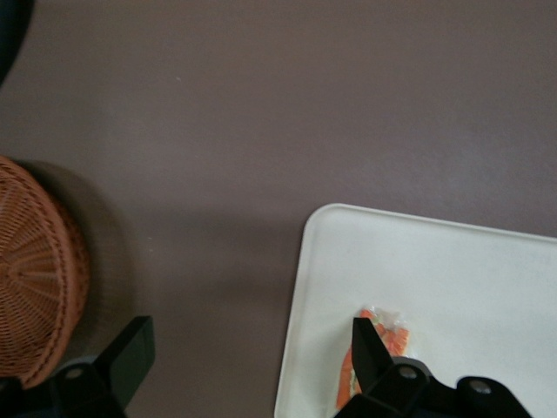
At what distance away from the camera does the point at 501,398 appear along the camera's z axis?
0.091 meters

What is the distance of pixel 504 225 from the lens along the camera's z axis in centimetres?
32.1

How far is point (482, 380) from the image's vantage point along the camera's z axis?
0.315ft

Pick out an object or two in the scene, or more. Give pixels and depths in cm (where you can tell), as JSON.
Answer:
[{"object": "brown table", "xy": [261, 104], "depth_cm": 36.0}, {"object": "tray", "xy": [452, 279], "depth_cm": 33.0}, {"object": "sandwich", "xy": [375, 320]}, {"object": "basket", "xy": [35, 270], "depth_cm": 39.8}]

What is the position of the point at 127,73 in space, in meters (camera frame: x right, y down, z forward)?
(-0.177, -0.161, 0.386)

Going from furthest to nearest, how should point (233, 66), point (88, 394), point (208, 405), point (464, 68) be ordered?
point (208, 405) → point (233, 66) → point (464, 68) → point (88, 394)

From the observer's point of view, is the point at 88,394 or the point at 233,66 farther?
the point at 233,66

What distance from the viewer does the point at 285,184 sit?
0.359 m

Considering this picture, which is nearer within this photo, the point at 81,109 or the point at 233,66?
the point at 233,66

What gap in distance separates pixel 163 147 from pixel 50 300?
0.227m

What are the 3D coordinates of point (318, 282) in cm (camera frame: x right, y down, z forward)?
(3.9, 7.2, 35.4)

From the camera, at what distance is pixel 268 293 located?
14.48 inches

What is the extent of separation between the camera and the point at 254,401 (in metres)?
0.377

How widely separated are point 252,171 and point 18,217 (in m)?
0.288

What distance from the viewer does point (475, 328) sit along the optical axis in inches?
12.92

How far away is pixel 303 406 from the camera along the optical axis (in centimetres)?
36.2

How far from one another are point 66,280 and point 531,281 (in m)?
0.459

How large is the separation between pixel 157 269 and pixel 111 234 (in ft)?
0.229
